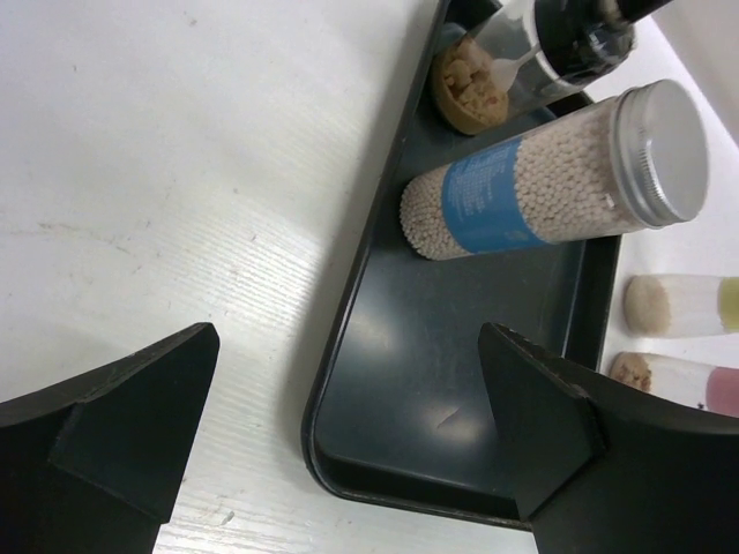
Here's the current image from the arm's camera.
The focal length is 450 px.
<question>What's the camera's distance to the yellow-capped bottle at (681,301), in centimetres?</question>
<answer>39.2 centimetres</answer>
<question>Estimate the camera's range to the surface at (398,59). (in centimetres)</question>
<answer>29.5 centimetres</answer>
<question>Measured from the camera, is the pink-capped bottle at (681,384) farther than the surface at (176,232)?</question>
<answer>yes</answer>
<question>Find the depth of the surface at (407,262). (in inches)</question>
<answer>11.4 inches</answer>
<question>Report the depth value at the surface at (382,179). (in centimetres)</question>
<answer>25.8 centimetres</answer>
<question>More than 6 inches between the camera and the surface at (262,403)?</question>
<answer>yes</answer>
